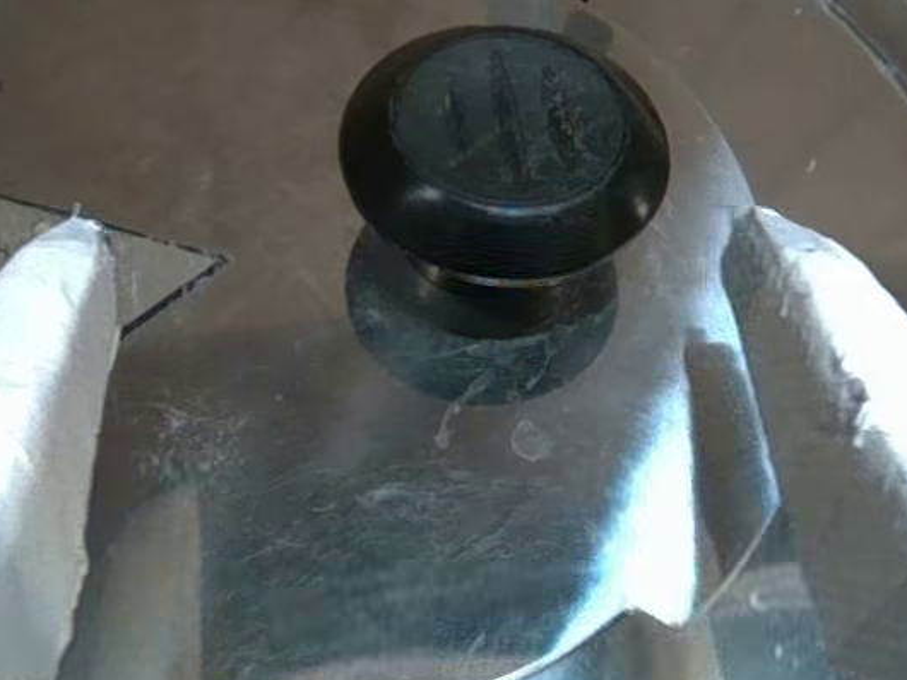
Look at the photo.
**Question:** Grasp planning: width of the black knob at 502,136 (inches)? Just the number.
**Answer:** 1.7

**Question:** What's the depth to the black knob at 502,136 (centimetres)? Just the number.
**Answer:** 14.3

